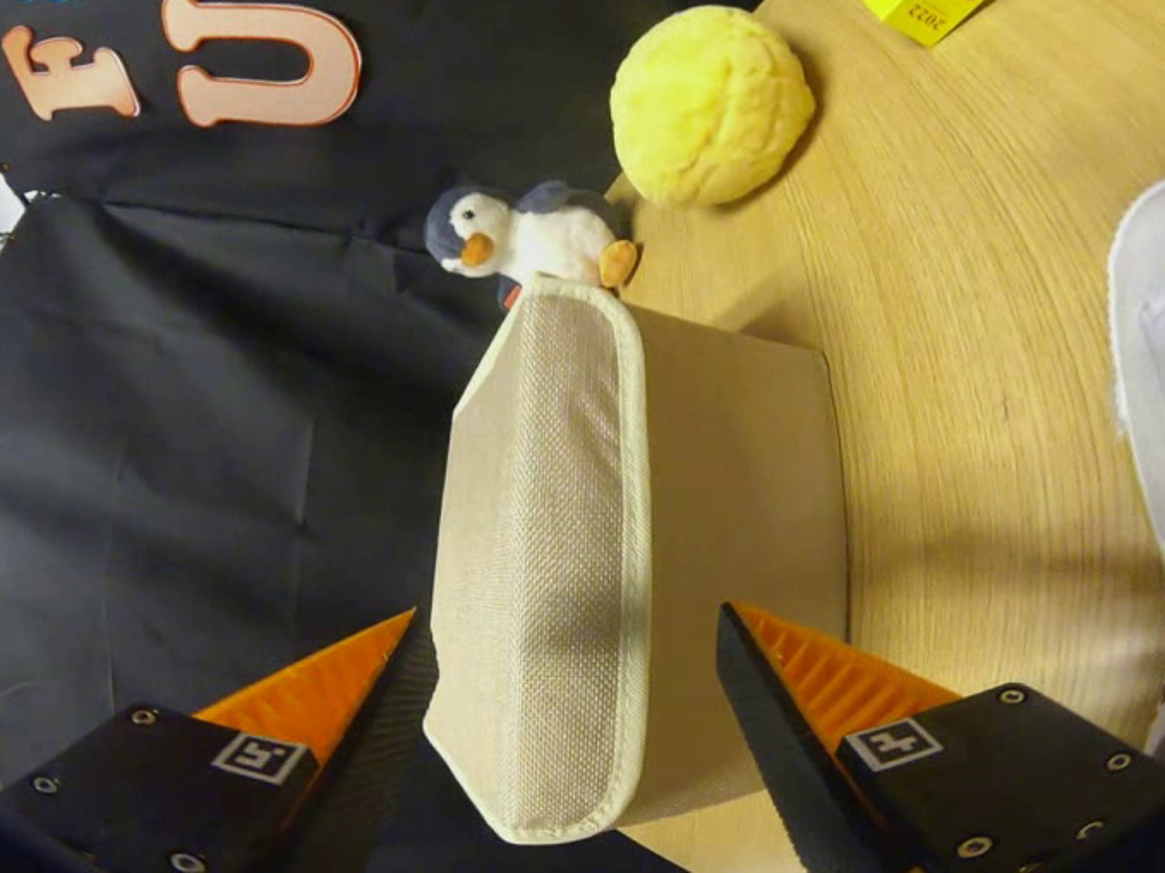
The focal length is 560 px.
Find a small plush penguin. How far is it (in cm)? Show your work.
Location: (546, 234)
Edge pixels: (429, 250), (624, 236)
Size in the image = sqrt((624 - 429)^2 + (250 - 236)^2) = 196 px
Physical size ≈ 20.0 cm
Distance = focal length * physical size / size in the image = 560 * 20.0 / 196 = 57.1 cm
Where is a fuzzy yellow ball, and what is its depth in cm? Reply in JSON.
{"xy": [714, 105], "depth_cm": 29.7}
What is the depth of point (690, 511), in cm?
20.6
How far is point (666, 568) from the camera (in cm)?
19.2
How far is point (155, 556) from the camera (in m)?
0.756
